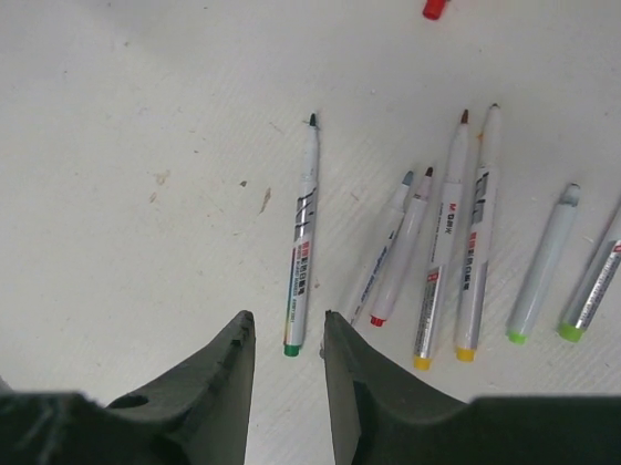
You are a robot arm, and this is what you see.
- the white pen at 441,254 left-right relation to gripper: right
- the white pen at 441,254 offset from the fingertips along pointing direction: 6.4 cm
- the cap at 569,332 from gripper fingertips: 15.0 cm
